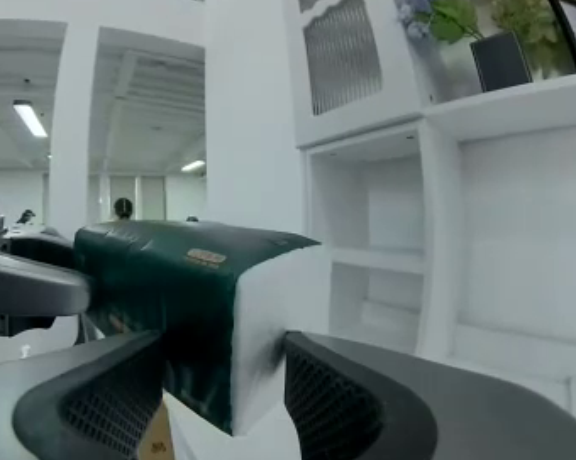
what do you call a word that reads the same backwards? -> a palindrome
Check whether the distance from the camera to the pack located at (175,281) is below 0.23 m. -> Yes
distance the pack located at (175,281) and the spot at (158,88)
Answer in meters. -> Approx. 3.063 m
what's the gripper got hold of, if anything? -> a dark green and white pack
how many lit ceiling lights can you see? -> two
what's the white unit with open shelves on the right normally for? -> storing or displaying things
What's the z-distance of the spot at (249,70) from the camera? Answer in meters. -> Approx. 1.173 m
